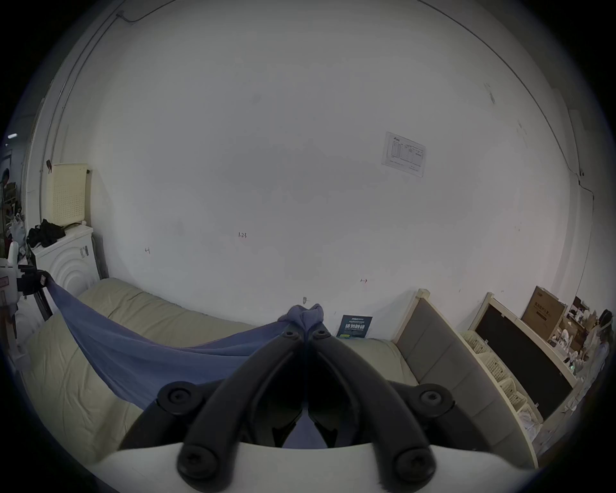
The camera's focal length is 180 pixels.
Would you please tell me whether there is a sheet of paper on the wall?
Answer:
Yes, there is a sheet of paper on the wall.
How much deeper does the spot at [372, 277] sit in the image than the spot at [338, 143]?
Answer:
6.8in
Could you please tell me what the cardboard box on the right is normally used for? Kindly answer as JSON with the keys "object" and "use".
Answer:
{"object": "cardboard box", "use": "storing or carrying things"}
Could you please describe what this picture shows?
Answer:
A robotic gripper holds a blue cloth over a bed-like surface with a pale green cover, in front of a plain wall with a sheet of paper on it.
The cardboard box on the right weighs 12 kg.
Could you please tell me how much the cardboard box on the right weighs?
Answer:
It weighs 12 kg.
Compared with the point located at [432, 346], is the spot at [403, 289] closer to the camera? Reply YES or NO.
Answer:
NO
